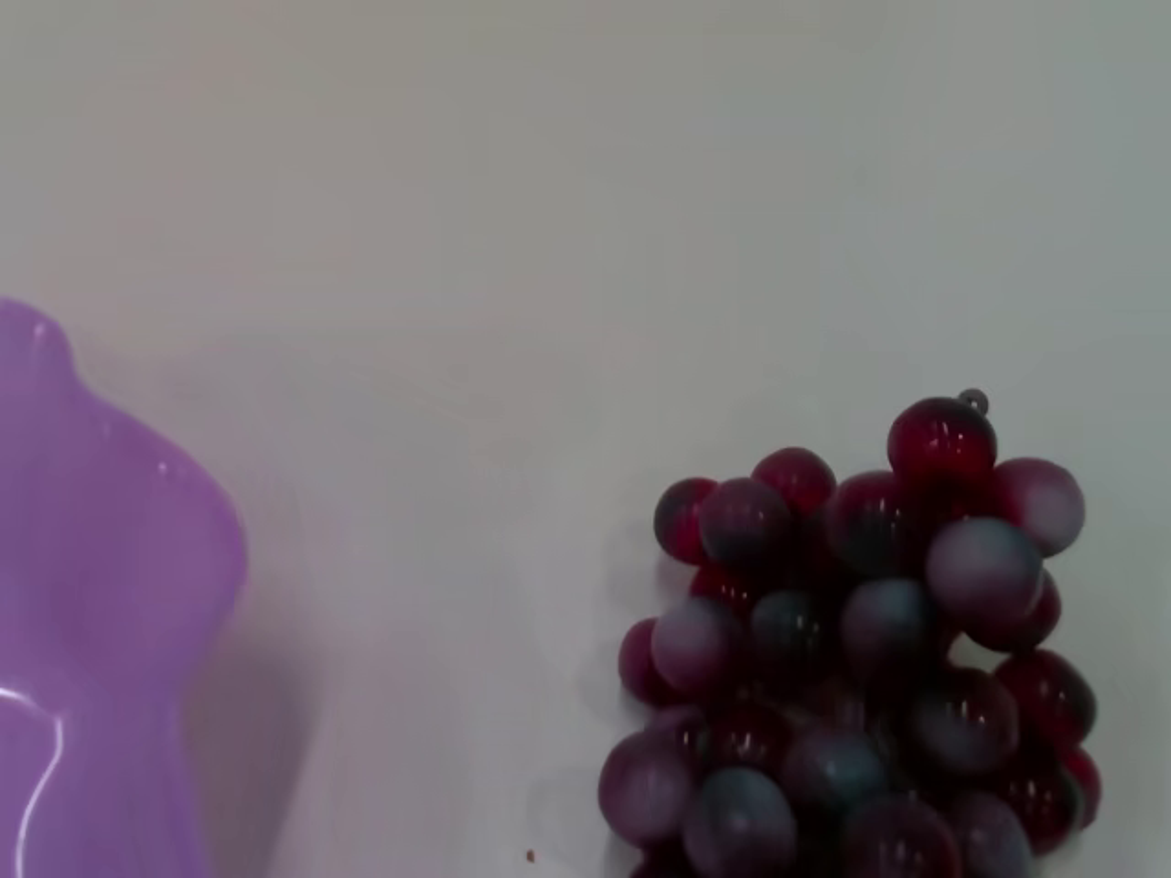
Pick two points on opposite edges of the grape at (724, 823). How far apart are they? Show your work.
Physical size ≈ 1.8 cm
Opposite edges: (685, 823), (794, 823)
Size in pixels = 794 − 685 = 109 px
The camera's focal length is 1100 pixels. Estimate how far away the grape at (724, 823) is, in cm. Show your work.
Distance from the camera = focal length × physical size ÷ size in pixels = 1100 × 1.8 ÷ 109 = 18.2 cm
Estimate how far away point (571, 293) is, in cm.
31.3
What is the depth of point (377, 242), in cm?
32.6
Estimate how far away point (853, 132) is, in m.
0.357
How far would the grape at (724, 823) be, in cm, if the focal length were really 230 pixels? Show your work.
Distance from the camera = focal length × physical size ÷ size in pixels = 230 × 1.8 ÷ 109 = 3.8 cm
